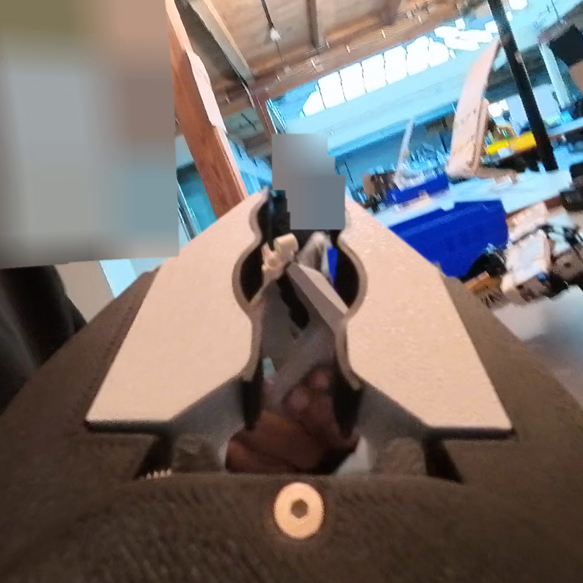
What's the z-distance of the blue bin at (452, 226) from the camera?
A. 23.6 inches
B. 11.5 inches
A. 23.6 inches

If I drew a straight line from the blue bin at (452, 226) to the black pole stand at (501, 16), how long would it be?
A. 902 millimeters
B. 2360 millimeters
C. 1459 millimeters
C. 1459 millimeters

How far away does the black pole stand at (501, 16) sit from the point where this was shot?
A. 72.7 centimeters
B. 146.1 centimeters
B. 146.1 centimeters

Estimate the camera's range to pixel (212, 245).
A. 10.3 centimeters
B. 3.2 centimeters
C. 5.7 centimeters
A. 10.3 centimeters

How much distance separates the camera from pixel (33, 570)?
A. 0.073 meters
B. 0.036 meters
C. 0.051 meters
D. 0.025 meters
C. 0.051 meters

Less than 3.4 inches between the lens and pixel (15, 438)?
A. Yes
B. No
A. Yes

